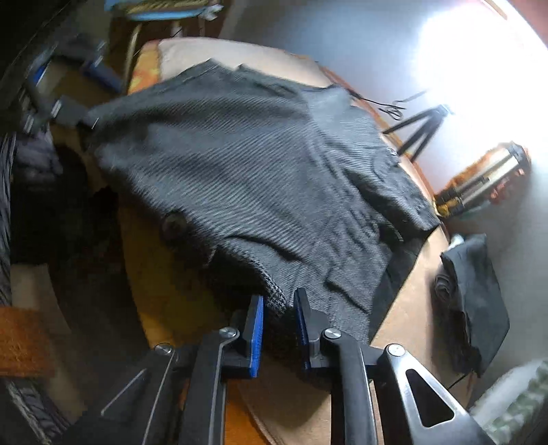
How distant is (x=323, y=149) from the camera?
23.5 centimetres

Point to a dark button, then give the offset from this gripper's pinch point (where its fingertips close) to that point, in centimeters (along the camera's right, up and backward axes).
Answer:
(174,225), offset (-6.2, 4.0, 0.9)

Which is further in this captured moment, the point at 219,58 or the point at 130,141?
the point at 219,58

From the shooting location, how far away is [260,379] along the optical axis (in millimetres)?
127

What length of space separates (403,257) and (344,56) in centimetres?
63.3

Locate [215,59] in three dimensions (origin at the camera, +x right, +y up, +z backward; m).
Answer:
(-0.132, 0.378, -0.346)

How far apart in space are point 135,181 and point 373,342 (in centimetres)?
24.8

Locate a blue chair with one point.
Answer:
(160, 7)

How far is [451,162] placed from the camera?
385mm

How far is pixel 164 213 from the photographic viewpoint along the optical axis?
0.117 metres

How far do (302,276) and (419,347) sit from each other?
21.8cm

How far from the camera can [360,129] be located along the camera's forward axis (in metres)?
0.299

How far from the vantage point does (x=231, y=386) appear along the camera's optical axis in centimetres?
11.9

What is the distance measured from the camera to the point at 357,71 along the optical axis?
480 millimetres

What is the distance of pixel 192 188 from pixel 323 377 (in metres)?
0.135

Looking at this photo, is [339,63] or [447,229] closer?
[447,229]

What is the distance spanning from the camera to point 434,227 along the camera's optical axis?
0.279 m

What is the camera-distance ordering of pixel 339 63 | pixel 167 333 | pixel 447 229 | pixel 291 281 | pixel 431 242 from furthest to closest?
1. pixel 339 63
2. pixel 447 229
3. pixel 431 242
4. pixel 291 281
5. pixel 167 333

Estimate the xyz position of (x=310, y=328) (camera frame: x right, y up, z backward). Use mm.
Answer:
(15, -41, -83)
